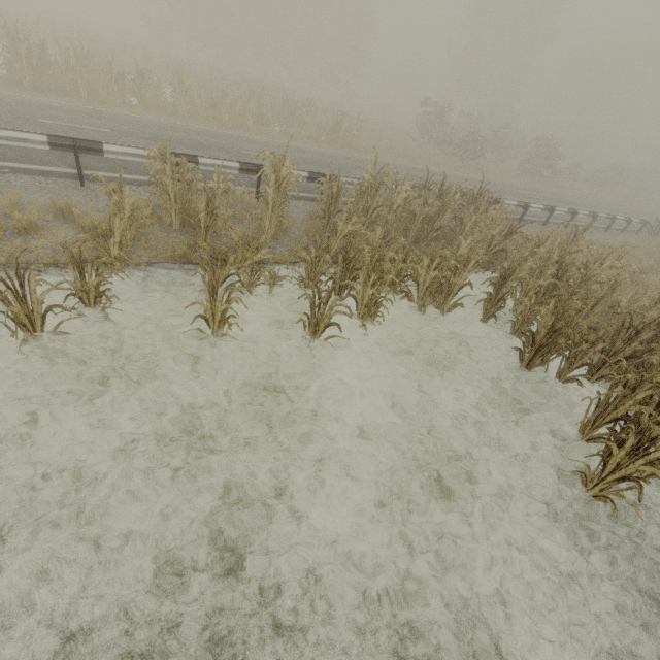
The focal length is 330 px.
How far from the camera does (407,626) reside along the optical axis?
336 centimetres

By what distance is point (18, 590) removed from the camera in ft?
9.62

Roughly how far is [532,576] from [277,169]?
7514 millimetres

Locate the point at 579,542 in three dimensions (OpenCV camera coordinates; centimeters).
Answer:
(322, 275, 427)

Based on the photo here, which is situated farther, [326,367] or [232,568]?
[326,367]

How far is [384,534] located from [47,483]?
3851mm

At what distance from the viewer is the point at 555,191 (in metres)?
26.4

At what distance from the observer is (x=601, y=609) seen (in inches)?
146

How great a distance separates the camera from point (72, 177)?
7605 mm

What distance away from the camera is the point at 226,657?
2.92 m

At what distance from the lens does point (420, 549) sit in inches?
155

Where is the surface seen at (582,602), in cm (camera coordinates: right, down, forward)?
(286, 310, 375)

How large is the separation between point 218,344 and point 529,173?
34021 millimetres

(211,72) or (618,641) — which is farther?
(211,72)

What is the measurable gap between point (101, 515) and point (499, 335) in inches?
311

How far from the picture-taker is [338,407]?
539cm

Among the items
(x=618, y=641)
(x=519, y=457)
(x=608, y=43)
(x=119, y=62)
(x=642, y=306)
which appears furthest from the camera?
(x=608, y=43)

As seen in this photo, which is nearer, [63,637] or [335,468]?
[63,637]

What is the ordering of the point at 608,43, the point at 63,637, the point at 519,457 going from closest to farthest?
the point at 63,637 < the point at 519,457 < the point at 608,43

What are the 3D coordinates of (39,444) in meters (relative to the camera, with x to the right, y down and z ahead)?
(-3.42, 1.35, 3.89)
